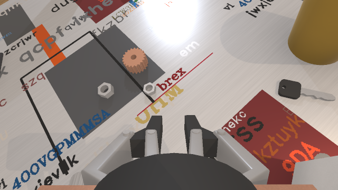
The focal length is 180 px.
> In 3D, how far are the fingertips from the nut at pixel <148, 86>? Use a full sentence.
Measured from the fingertips, the nut at pixel <148, 86> is 0.083 metres away.
> How should the TCP move, along its own three axes, to reach the key at pixel <297, 90>? Use a full sentence.
In the end effector's own frame, reaching the key at pixel <297, 90> takes a move of 0.125 metres to the right, 0.010 metres up and 0.051 metres forward.
> Depth of the coin at pixel <76, 179> from the viewer? Use a full sentence.
From where the picture was taken, the coin at pixel <76, 179> is about 0.177 metres away.
> Could you work out the full three-part move from my fingertips to the gear at pixel <137, 63>? Use a full sentence.
Measured from the fingertips in the gripper frame, the gear at pixel <137, 63> lies 0.043 metres to the left, 0.030 metres up and 0.089 metres forward.
> Does the coin at pixel <76, 179> lie left or right of the jaws? Use a full sentence.
To line up with the coin at pixel <76, 179>, the gripper must shift left.
> Work out whether, in its camera frame, the gripper shifts up or down to point straight at the coin at pixel <76, 179>. Use a full sentence.
For pointing at the coin at pixel <76, 179>, the required shift in the wrist image is down.
